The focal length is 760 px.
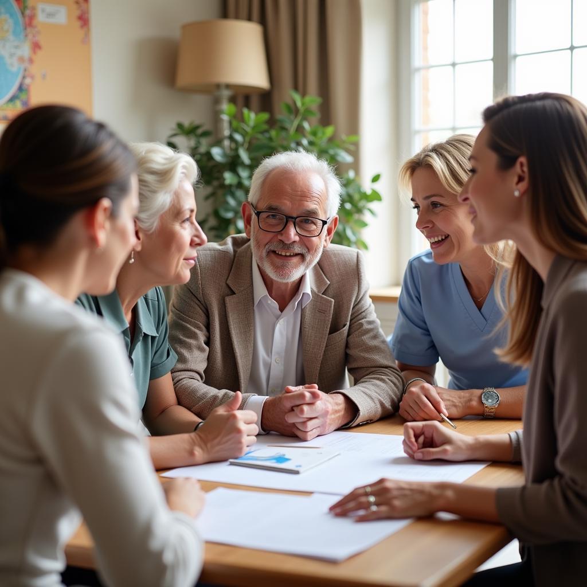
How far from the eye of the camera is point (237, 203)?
3910mm

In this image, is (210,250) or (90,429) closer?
(90,429)

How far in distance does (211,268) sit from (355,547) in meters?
1.26

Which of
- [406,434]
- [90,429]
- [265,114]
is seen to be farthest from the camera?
[265,114]

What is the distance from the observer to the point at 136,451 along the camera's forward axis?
94cm

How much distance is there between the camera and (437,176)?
88.2 inches

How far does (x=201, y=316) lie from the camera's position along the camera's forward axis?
2.20 m

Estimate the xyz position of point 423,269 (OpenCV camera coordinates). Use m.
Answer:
(0.41, -0.08, 2.38)

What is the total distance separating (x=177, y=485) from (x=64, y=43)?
315 centimetres

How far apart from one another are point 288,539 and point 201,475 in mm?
401

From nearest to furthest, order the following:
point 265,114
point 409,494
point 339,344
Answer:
point 409,494 → point 339,344 → point 265,114

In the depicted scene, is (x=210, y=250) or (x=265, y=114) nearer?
(x=210, y=250)

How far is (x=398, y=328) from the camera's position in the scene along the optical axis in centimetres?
242

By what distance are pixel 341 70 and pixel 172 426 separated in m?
2.78

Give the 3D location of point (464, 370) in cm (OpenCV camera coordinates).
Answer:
(52, 23, 233)

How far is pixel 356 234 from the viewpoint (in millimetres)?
4047

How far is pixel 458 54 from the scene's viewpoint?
13.5ft

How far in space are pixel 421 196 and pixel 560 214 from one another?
1024 millimetres

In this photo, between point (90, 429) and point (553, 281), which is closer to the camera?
point (90, 429)

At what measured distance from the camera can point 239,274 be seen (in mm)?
2285

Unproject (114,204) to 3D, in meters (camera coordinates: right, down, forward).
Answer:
(-0.25, -0.12, 1.06)

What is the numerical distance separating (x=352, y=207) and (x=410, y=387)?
190cm

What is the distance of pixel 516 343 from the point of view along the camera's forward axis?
4.99ft
